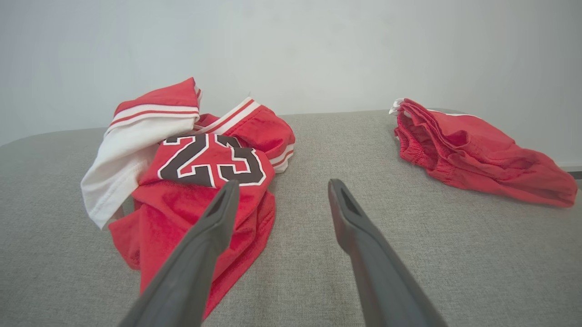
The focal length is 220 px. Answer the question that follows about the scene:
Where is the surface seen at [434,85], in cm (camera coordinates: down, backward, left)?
(-23.8, -55.0, -36.0)

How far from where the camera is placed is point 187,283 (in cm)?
6.4

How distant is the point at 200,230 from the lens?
0.081 meters

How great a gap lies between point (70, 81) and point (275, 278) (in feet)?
2.500

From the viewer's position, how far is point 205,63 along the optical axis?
21.15 inches

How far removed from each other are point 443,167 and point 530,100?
597 mm

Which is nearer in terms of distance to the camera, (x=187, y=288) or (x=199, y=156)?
(x=187, y=288)

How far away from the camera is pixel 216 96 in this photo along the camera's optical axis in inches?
23.00

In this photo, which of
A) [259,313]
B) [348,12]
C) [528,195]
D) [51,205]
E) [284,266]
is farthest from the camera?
[348,12]

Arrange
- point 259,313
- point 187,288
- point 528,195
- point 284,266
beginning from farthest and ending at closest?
point 528,195
point 284,266
point 259,313
point 187,288

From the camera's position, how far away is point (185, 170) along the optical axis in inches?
7.68

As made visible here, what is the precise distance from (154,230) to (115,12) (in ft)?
1.920

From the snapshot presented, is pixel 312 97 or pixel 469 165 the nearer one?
pixel 469 165

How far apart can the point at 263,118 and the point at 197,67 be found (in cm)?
40.7

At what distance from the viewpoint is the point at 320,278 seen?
0.178 meters

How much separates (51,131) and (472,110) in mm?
1205

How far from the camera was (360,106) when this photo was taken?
58.9 cm

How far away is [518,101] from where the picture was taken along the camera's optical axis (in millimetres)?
559

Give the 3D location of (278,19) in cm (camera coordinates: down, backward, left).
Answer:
(-35.2, -48.2, 2.6)

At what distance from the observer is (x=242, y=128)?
0.798 feet

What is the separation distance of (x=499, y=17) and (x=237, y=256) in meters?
0.709

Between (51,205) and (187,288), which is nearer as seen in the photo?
(187,288)

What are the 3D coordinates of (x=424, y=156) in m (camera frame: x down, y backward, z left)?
(-0.028, -0.259, -0.156)
